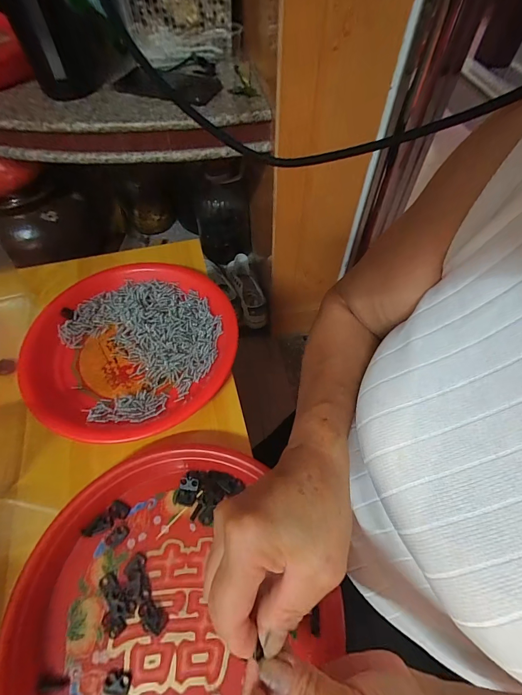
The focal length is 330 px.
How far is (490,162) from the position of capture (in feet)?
0.586

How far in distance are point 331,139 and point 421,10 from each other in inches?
8.18

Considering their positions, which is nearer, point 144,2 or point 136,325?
point 136,325

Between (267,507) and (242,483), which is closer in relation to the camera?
(267,507)

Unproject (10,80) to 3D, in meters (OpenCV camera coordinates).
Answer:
(-0.398, -0.425, 0.527)

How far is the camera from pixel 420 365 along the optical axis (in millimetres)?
203

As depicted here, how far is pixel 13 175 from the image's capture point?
734 millimetres

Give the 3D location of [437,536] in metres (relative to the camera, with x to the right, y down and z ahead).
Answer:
(0.099, 0.106, 0.187)

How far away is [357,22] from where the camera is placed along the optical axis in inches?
16.73

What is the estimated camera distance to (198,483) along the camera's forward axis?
0.304m

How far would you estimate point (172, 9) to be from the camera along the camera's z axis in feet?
1.757

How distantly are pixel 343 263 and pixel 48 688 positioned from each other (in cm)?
82.0

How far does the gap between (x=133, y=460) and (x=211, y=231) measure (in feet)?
2.873

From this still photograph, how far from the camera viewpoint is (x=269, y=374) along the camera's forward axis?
0.872 metres

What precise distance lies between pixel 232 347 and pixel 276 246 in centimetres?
41.4

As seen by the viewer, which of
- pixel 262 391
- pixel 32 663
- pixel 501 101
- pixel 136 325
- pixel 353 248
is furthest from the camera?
pixel 262 391

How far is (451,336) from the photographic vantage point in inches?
7.52

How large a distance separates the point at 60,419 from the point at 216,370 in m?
0.154

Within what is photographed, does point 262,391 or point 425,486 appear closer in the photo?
point 425,486

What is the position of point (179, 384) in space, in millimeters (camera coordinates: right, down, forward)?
(-88, 40, 358)

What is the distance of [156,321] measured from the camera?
1.286 ft

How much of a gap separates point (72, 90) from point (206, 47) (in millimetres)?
246

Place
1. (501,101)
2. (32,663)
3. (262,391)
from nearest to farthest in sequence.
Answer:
(501,101)
(32,663)
(262,391)
